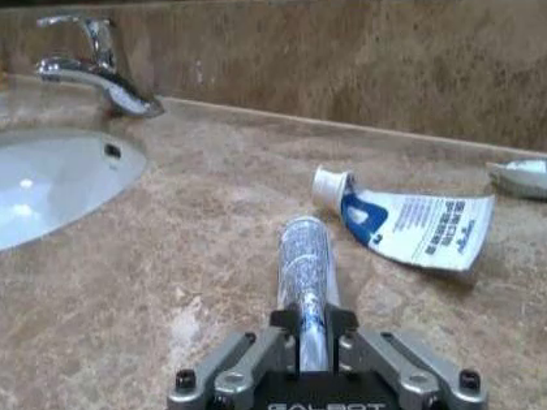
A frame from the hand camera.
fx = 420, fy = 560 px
Which is farther from the spot the photo was taken from, point x=422, y=102 or point x=274, y=133?
Of the two, point x=422, y=102 and point x=274, y=133, the farther is point x=274, y=133.

How much distance separates the camera from point x=306, y=151? Answer in mm.
In camera coordinates, point x=306, y=151 has a depth of 489 mm.

Relative to the camera, is point x=511, y=50 nearer than point x=271, y=358?
No.

Camera-to-point x=317, y=125 range? Answer in mm.
Measured from the camera, point x=317, y=125 is 553 mm away.

Give me the depth of point x=84, y=43. Answer in mm.
Along the camera's viewing axis, point x=84, y=43 is 884 mm out.

Distance of point x=306, y=151 relative to point x=271, y=358? Answer in mm.
The estimated distance from point x=306, y=151 to point x=271, y=358 is 356 mm.

